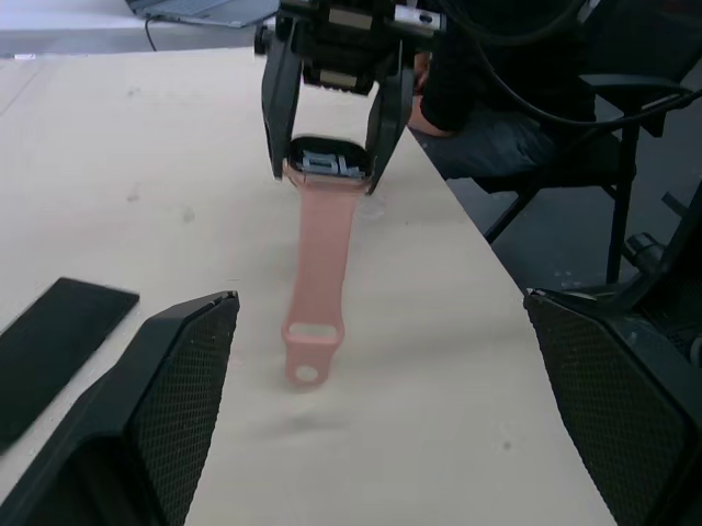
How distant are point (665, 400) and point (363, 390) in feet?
0.51

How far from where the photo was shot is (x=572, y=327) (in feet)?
0.27

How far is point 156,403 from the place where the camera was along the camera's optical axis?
0.06 metres

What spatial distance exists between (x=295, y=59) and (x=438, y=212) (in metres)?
0.17

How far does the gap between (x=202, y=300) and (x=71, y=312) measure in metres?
0.19

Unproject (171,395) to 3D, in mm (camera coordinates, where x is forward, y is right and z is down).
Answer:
(66, -27, 20)

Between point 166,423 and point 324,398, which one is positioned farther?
point 324,398

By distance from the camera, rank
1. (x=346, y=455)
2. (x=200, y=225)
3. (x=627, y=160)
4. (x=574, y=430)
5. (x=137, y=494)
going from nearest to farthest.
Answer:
(x=137, y=494), (x=574, y=430), (x=346, y=455), (x=200, y=225), (x=627, y=160)

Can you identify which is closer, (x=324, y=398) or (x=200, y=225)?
(x=324, y=398)

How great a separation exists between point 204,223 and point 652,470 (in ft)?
0.95

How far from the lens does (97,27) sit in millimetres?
797

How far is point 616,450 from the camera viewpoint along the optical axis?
0.231 feet

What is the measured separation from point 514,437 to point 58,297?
9.90 inches

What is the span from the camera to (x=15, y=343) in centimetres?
22.1

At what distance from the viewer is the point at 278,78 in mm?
188

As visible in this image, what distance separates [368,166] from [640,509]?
0.534 feet

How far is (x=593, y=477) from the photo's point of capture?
0.08 m

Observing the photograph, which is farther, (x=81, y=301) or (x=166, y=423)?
(x=81, y=301)

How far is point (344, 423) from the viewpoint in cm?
19.5

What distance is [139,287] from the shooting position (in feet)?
0.85

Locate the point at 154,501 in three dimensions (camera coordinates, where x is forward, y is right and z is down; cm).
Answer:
(6.2, -2.8, 3.4)

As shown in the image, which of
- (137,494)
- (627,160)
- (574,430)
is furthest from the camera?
(627,160)

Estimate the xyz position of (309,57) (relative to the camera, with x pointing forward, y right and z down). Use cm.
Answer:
(19.5, -1.7, -9.4)
